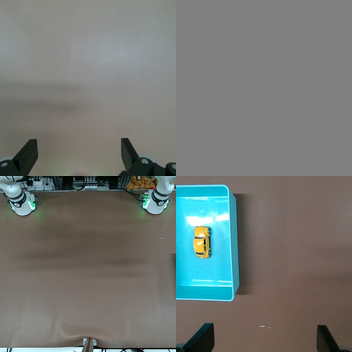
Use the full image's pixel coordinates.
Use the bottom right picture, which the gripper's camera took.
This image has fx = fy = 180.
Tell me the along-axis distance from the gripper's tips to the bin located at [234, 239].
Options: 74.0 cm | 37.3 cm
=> 37.3 cm
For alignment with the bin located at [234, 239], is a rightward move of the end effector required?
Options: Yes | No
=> No
